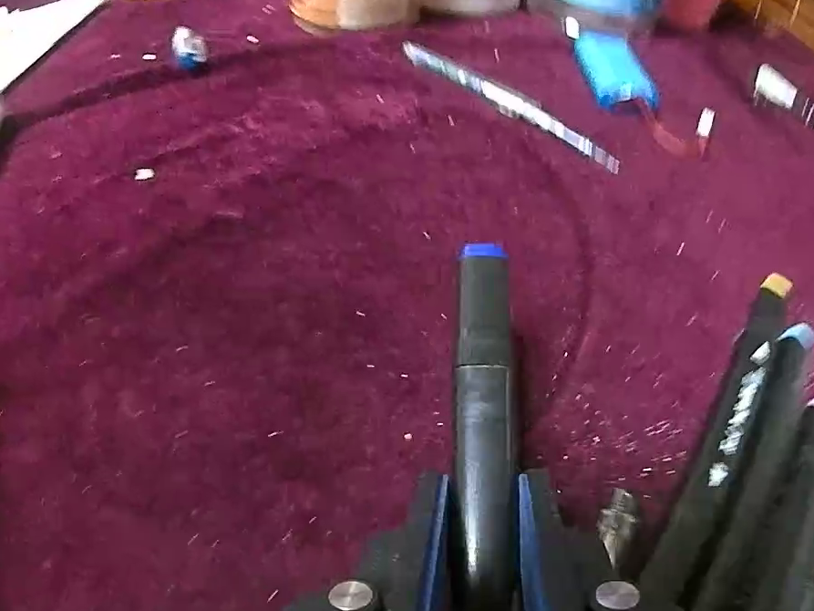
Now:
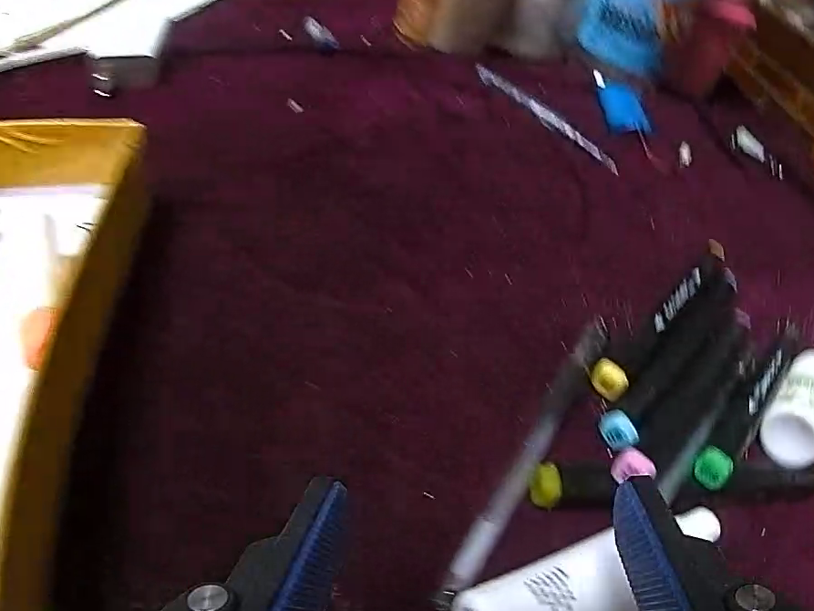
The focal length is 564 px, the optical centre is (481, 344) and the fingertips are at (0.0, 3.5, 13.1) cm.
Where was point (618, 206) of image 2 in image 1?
[629, 235]
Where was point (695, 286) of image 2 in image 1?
[765, 375]
